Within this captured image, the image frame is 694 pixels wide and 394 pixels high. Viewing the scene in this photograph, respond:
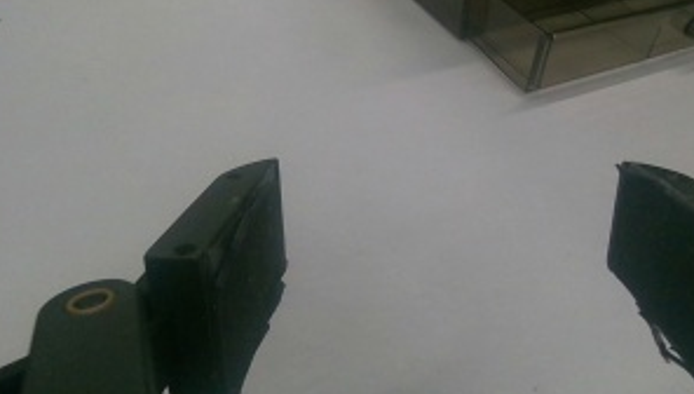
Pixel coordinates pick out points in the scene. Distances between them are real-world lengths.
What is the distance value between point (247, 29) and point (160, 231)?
14.4cm

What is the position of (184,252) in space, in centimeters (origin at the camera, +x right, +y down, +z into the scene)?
(-2.2, 0.7, 7.2)

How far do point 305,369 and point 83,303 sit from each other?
3.69 inches

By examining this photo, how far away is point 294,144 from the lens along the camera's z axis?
0.22 metres

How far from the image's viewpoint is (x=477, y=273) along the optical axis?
0.17m

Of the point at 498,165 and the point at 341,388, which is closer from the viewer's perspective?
the point at 341,388

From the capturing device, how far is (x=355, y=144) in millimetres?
219

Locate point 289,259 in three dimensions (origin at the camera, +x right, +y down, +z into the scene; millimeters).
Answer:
(-19, 22, 181)

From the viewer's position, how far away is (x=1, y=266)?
0.18 m

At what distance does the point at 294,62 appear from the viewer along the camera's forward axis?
0.26 metres

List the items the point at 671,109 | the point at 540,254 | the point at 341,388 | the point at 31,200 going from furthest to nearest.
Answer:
the point at 671,109
the point at 31,200
the point at 540,254
the point at 341,388

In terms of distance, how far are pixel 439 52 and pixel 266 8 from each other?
11.0cm

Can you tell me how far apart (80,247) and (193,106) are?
82 mm

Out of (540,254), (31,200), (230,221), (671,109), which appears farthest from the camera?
(671,109)

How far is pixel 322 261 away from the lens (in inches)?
7.03

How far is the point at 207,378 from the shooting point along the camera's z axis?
7.3cm

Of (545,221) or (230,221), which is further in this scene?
(545,221)

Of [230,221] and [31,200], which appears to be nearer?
[230,221]

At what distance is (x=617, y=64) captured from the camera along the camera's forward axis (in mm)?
245

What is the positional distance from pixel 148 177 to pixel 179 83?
0.06 meters

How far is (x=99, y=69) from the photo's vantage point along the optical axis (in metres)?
0.27

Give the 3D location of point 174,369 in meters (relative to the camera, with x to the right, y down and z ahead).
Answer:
(-0.024, 0.024, 0.073)

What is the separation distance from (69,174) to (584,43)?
0.749 ft
